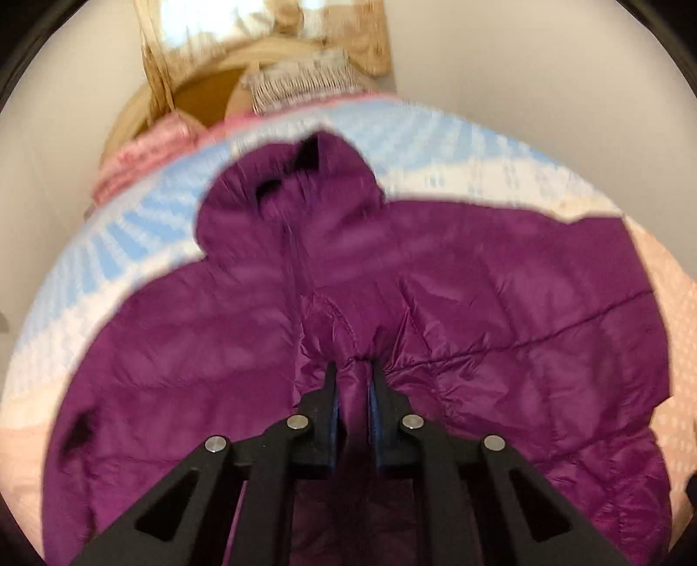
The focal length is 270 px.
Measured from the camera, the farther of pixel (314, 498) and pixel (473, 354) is pixel (473, 354).
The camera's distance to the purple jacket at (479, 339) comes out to 5in.
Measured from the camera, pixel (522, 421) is 4in away.
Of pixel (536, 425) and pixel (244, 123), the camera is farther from pixel (244, 123).
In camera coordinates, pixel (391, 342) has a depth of 6in.
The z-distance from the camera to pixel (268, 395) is 6in.
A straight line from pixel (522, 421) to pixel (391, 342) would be 3in long.
